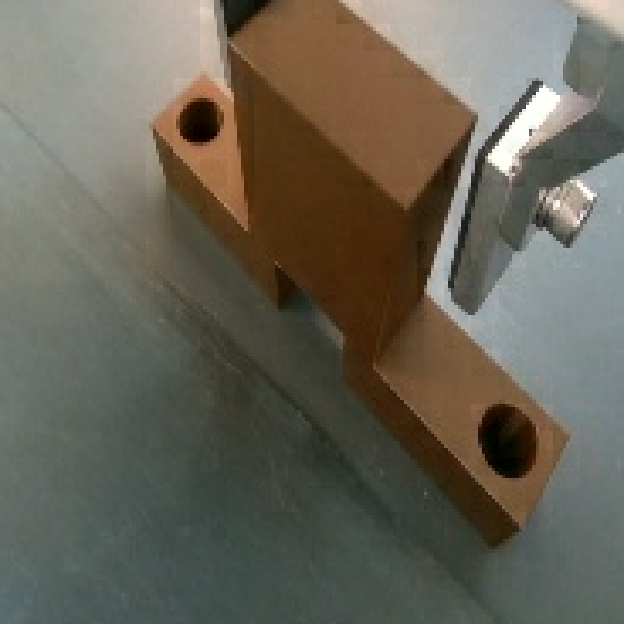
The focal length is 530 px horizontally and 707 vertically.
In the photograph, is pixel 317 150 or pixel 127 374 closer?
pixel 317 150

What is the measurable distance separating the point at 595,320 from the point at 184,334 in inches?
6.67

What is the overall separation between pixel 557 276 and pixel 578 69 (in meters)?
0.148

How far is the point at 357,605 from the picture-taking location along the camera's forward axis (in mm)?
174

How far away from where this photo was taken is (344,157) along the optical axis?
125 mm

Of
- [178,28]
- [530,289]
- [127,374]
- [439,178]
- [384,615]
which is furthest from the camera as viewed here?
[178,28]

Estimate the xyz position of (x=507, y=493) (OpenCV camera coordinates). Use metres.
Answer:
(0.061, 0.043, 0.167)

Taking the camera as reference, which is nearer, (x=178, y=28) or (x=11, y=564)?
(x=11, y=564)

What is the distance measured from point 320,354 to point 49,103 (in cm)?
16.7

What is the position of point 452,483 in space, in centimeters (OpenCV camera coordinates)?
(4.9, 4.4, 18.5)

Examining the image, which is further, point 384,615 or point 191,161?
point 191,161

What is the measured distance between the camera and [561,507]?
196 millimetres

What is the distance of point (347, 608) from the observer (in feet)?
0.571

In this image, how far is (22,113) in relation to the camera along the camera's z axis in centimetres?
25.7

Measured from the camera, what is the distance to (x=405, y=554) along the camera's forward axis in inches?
7.16

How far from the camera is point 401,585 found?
6.97 inches

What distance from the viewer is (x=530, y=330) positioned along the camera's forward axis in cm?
22.0

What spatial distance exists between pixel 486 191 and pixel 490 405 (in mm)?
78

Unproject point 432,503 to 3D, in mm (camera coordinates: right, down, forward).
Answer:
(44, 53, 197)

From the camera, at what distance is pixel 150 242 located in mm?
233

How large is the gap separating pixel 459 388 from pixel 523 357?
51 mm

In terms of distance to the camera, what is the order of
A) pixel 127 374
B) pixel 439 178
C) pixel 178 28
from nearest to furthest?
1. pixel 439 178
2. pixel 127 374
3. pixel 178 28

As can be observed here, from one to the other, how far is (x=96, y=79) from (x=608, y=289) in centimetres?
25.5
